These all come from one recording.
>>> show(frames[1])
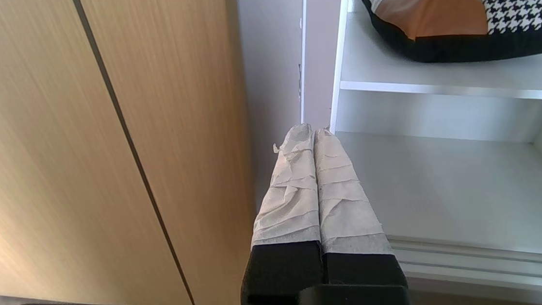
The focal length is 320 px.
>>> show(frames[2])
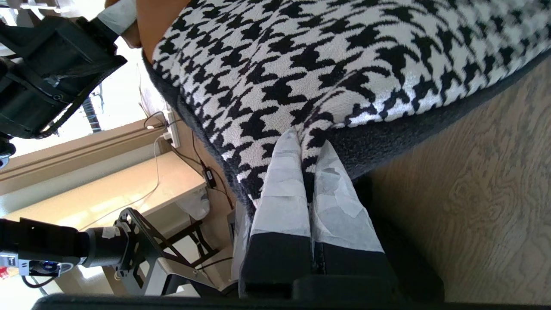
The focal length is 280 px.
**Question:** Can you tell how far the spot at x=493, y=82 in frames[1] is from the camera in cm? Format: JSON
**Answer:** {"estimate_cm": 58.7}

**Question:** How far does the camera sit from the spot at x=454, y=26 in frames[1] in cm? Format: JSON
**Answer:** {"estimate_cm": 58.9}

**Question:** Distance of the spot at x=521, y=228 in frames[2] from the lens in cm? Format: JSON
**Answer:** {"estimate_cm": 48.3}

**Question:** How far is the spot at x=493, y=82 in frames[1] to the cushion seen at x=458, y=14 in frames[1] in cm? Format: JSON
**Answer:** {"estimate_cm": 14.5}

